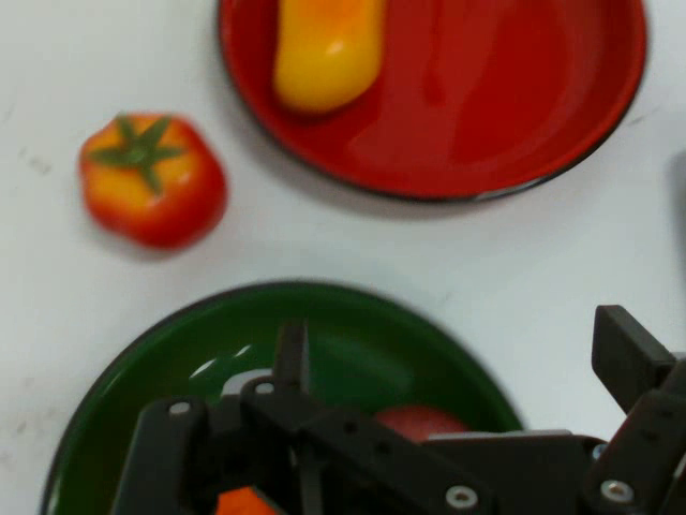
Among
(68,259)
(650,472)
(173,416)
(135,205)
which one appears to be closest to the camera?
(650,472)

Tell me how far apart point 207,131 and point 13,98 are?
124 millimetres

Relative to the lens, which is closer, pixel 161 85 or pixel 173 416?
pixel 173 416

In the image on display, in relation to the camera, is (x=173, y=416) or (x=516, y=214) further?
(x=516, y=214)

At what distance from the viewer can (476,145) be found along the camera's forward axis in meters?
0.372

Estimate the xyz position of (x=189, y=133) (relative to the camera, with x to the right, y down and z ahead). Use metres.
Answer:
(-0.078, -0.062, 0.330)

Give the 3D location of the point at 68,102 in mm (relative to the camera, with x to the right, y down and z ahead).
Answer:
(-169, -95, 401)

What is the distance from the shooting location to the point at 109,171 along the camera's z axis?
0.316 m

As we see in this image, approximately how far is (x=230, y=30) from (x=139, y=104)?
0.250 ft

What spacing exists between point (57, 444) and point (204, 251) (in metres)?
0.122

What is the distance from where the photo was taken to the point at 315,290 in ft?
1.028

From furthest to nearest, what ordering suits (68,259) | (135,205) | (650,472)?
(68,259), (135,205), (650,472)

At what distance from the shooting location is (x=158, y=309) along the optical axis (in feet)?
1.154

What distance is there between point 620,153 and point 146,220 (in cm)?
26.7

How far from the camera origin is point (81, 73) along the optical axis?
0.408 m

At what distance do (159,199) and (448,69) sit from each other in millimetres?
190

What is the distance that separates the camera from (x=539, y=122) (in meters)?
0.375

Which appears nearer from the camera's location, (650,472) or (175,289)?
(650,472)

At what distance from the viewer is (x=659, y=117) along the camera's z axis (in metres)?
0.387

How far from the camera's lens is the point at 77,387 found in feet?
1.107

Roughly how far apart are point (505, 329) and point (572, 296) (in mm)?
42

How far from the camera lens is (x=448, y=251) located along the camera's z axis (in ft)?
1.180

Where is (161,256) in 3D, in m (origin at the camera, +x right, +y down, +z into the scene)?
(-0.102, 0.000, 0.362)
